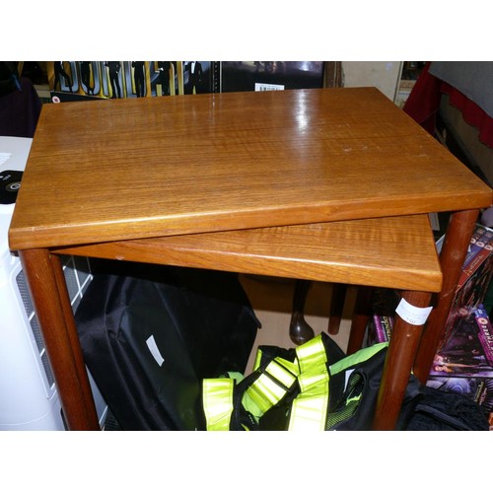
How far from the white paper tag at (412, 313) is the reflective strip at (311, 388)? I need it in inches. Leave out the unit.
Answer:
11.1
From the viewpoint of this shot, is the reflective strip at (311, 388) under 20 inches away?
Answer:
no
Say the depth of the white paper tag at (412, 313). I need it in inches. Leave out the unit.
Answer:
34.9
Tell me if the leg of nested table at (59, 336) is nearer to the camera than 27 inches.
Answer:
no
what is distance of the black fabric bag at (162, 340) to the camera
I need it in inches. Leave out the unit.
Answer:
45.7
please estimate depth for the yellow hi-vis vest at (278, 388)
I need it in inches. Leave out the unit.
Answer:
44.7
